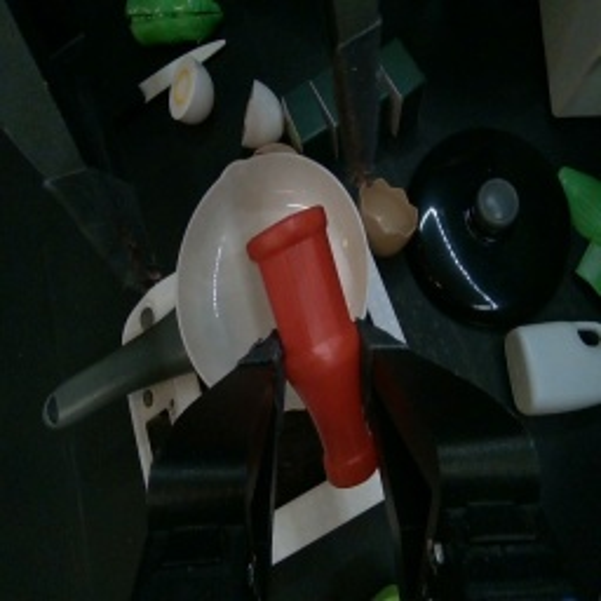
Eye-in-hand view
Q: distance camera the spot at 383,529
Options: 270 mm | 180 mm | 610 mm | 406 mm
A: 270 mm
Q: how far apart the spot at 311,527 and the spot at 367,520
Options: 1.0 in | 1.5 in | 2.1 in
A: 2.1 in
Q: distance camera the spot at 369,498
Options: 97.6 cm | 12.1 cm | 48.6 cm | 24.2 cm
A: 24.2 cm
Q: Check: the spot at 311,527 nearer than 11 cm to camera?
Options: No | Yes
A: No
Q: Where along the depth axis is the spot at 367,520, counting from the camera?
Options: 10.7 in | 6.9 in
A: 10.7 in
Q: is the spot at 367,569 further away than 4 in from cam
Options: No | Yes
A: Yes
